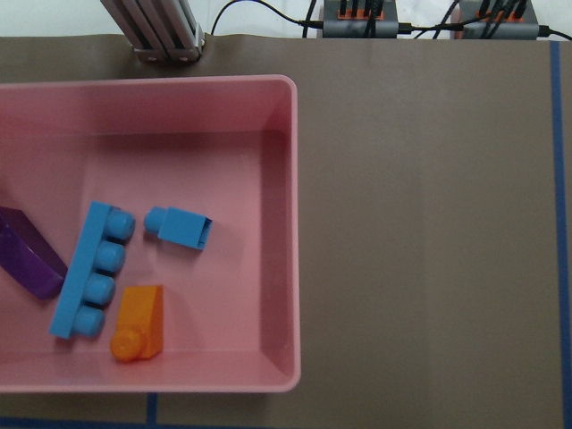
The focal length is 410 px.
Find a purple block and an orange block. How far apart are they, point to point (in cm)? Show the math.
Purple block: pixel (29, 258), depth ≈ 38.5 cm
Orange block: pixel (138, 339), depth ≈ 35.6 cm
Offset in the image plane ≈ 13.0 cm
Depth offset = 38.5 - 35.6 = 2.9 cm
Distance = √(offset in the image plane² + depth offset²) = √(13.0² + 2.9²) = 13.3 cm
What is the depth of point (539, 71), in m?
0.429
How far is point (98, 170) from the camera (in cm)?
42.6
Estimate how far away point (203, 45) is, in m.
0.435
